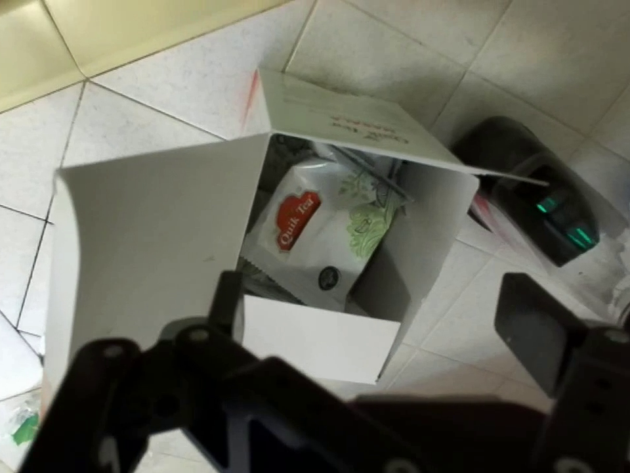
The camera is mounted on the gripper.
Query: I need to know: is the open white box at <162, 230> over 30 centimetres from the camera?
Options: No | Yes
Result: No
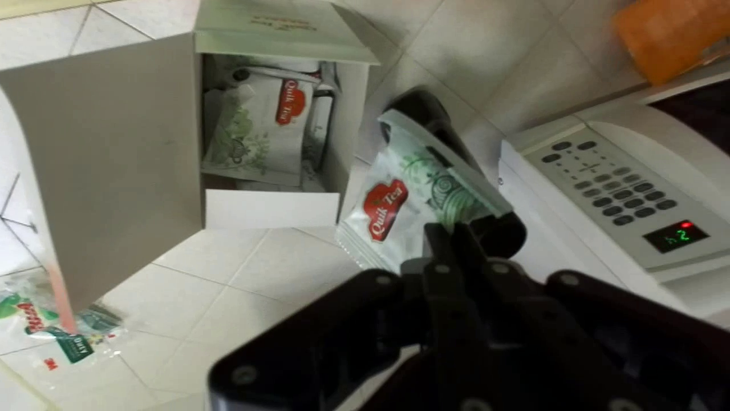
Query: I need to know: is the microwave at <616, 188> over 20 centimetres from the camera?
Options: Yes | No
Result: Yes
